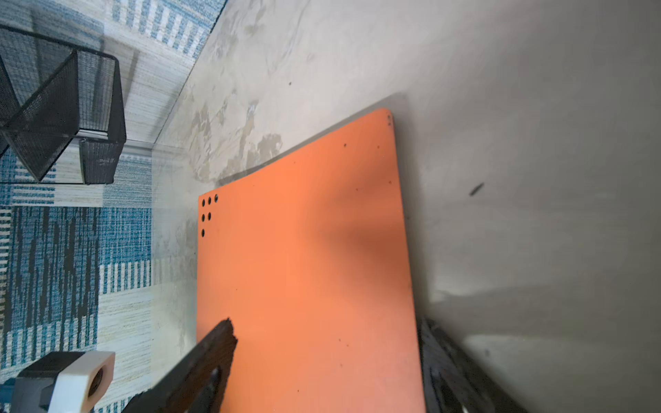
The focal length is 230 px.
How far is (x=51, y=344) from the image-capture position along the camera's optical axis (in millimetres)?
532

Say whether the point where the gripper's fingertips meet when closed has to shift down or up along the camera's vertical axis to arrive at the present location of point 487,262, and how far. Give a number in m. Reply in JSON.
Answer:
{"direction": "up", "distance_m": 0.031}

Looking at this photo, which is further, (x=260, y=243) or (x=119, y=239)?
(x=119, y=239)

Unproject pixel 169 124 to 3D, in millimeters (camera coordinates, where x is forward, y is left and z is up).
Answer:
(477, 323, 153)

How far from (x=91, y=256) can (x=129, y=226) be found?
0.334 ft

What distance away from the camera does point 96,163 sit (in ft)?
1.346

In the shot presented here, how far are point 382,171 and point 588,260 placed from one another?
70mm

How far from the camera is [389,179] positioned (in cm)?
10.4

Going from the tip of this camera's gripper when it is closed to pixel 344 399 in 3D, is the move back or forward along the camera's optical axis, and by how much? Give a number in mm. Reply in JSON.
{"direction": "forward", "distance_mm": 22}

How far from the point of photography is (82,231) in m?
0.589

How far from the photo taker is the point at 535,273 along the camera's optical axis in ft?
0.244

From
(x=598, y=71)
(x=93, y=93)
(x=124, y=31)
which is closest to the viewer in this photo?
(x=598, y=71)

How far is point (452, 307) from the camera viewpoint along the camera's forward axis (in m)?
0.092

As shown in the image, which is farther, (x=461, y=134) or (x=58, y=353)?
(x=58, y=353)

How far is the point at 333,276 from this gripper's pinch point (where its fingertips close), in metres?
0.033

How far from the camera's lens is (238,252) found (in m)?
0.200

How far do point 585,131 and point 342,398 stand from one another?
14.0cm

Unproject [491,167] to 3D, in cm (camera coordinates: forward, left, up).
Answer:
(8.3, -5.9, 1.2)

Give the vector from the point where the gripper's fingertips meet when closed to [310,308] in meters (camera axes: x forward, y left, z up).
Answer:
(0.041, 0.008, -0.007)

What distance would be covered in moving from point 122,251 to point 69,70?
18.66 inches

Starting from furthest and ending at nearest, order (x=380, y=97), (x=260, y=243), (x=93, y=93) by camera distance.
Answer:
(x=93, y=93) > (x=260, y=243) > (x=380, y=97)

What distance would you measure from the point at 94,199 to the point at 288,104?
2.400 ft

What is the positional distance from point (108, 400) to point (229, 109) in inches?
30.81

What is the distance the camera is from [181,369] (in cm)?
6.8

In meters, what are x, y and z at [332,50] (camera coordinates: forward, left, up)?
(0.143, -0.003, 0.088)

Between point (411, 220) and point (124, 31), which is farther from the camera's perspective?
point (124, 31)

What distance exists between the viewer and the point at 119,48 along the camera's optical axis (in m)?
0.360
